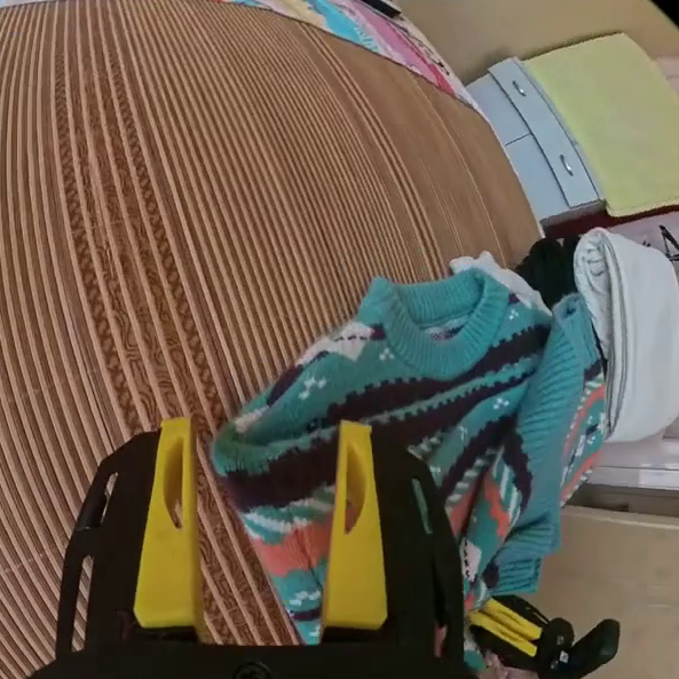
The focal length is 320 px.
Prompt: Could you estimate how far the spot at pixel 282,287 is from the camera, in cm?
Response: 23.5 centimetres.

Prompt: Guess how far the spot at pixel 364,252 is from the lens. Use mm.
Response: 313 millimetres.

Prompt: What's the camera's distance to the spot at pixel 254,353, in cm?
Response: 21.4 centimetres.

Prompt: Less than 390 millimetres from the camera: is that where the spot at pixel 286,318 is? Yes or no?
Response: Yes.

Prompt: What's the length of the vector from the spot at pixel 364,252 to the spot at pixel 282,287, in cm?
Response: 11.1 centimetres.

